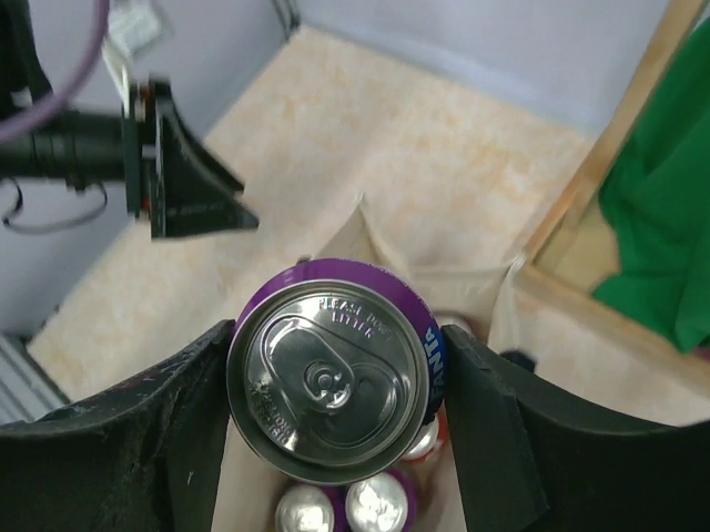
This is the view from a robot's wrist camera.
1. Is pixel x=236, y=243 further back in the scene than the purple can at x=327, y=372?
yes
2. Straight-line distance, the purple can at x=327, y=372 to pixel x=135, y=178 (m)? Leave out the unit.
0.28
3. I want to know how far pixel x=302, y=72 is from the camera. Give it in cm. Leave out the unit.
73
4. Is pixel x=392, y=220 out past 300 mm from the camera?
yes
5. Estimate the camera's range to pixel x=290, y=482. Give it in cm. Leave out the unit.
43
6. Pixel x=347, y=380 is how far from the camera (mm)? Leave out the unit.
111
